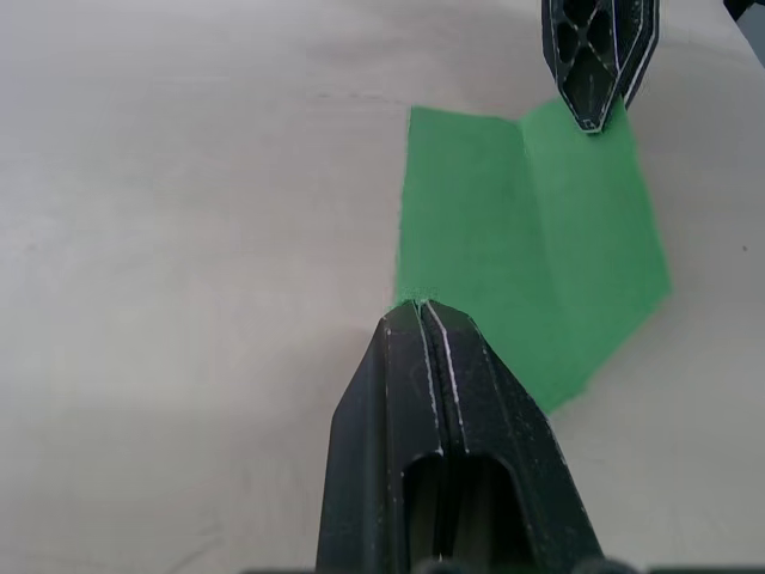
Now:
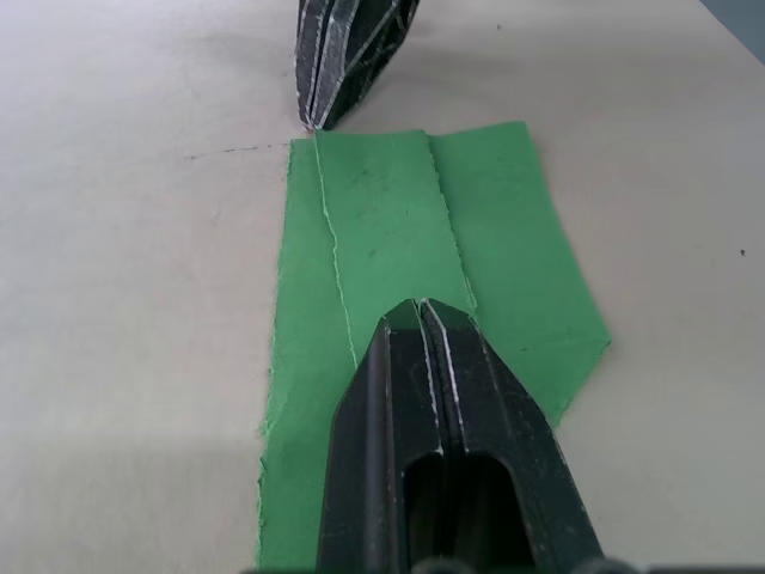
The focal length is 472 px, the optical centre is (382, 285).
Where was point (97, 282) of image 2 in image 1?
[237, 196]
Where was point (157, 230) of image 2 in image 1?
[285, 162]
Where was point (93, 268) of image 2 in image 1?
[233, 184]
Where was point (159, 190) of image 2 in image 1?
[286, 130]
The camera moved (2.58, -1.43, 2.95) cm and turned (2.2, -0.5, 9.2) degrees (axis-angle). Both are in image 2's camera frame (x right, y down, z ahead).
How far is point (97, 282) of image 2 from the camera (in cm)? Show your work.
Same point in image 1: (237, 196)
Lens distortion: small
Without the rotation = (237, 196) rotated by (-2.2, 0.5, -9.2) degrees = (231, 239)
Shift in x = 231 - 97 = 134 px
Pixels from centre = 231 - 382 = -151 px
Depth = (focal length * move right - pixels from centre * move ahead) / shift = (472 * 2.58 - (-151) * 2.95) / 134 = (1217.76 - (-445.45)) / 134 = 1663.21 / 134 = 12.4 cm
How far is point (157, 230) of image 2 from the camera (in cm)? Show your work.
Same point in image 1: (285, 162)
Lens distortion: small
Without the rotation = (285, 162) rotated by (-2.2, 0.5, -9.2) degrees = (273, 198)
Shift in x = 273 - 157 = 116 px
Pixels from centre = 273 - 382 = -109 px
Depth = (focal length * move right - pixels from centre * move ahead) / shift = (472 * 2.58 - (-109) * 2.95) / 116 = (1217.76 - (-321.55)) / 116 = 1539.31 / 116 = 13.3 cm
